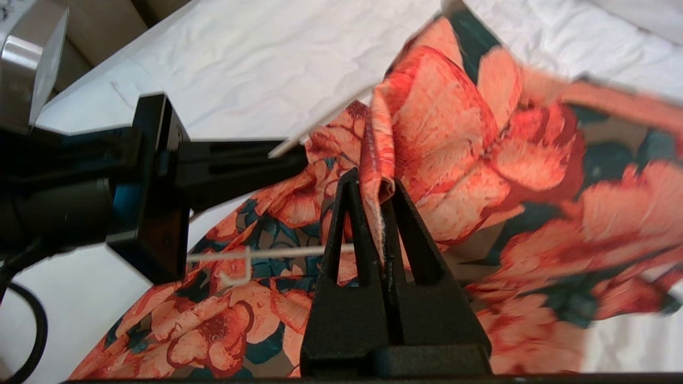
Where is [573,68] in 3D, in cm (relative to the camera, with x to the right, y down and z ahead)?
(39.8, -21.7, 59.2)

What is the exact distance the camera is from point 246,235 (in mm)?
459

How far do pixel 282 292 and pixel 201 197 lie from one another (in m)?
0.254

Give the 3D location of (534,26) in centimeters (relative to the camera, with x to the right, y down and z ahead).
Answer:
(35.4, -30.9, 63.5)

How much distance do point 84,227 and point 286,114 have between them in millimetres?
397

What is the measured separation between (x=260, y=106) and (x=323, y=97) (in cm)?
10.3

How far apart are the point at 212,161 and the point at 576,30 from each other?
0.722 metres

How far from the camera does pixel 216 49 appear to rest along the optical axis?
0.588 metres

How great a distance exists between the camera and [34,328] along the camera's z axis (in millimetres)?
397

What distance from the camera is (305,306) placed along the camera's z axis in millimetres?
418

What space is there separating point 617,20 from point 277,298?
2.566 ft

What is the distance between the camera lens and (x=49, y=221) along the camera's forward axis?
171 millimetres

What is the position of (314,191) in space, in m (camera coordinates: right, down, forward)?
(-0.041, -0.003, 0.483)

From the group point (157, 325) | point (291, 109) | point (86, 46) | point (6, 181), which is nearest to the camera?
point (6, 181)

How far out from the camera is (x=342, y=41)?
615 mm

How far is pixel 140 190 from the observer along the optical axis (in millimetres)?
174

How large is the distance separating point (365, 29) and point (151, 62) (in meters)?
0.374

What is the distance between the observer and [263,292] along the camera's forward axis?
16.73 inches

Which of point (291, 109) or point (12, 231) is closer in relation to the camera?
point (12, 231)

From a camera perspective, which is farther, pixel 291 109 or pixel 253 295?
pixel 291 109

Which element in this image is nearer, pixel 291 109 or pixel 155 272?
pixel 155 272

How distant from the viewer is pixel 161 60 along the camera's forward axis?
1.863 ft

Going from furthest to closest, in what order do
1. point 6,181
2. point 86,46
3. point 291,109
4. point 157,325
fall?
point 86,46 > point 291,109 > point 157,325 > point 6,181
